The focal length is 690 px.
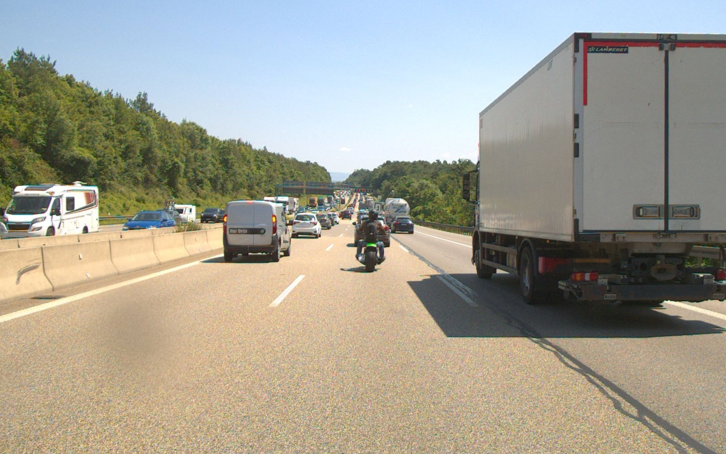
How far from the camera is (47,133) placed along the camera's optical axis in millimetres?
78760

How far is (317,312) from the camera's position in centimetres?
1102

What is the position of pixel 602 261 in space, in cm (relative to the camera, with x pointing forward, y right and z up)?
(1093, 381, -53)

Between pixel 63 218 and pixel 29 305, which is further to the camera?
pixel 63 218

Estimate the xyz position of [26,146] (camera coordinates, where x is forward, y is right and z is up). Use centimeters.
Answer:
(7501, -3573, 814)

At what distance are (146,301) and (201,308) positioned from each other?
148 cm

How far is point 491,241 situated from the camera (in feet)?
53.0

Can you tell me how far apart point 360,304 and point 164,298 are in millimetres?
3680

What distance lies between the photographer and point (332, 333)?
9.18m

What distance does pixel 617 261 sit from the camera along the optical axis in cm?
924

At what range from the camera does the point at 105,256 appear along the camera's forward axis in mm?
16529

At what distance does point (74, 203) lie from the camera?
3371 centimetres

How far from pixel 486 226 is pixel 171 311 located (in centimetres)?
802

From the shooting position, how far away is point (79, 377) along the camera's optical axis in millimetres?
6679

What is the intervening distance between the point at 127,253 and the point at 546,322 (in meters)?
11.8

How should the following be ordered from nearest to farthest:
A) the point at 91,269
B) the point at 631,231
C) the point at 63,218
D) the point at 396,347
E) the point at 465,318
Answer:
the point at 396,347 → the point at 631,231 → the point at 465,318 → the point at 91,269 → the point at 63,218

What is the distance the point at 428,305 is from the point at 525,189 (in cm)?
268

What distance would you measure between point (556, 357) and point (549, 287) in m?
3.82

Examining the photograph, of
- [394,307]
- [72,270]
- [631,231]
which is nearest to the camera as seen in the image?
[631,231]

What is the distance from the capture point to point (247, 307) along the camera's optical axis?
1159cm

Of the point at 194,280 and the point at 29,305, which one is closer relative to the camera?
the point at 29,305

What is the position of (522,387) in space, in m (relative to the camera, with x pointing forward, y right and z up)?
(6.33, 1.47, -1.40)

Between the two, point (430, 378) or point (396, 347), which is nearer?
point (430, 378)
